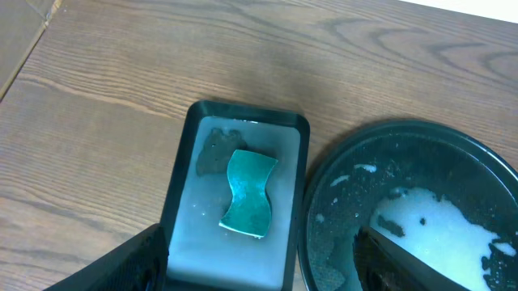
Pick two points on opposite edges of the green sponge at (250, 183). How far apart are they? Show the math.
Real size ~ 11.3 cm
Edge pixels: (243, 233), (255, 152)
Apparent size = sqrt((255 - 243)**2 + (233 - 152)**2) = 82 px
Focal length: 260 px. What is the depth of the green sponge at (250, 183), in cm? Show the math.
Depth = focal length * real size / apparent size = 260 * 11.3 / 82 = 35.8 cm
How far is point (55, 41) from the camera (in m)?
0.486
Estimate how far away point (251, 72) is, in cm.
46.5
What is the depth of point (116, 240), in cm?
38.4
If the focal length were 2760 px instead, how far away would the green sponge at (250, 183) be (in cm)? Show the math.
Depth = focal length * real size / apparent size = 2760 * 11.3 / 82 = 380.3 cm
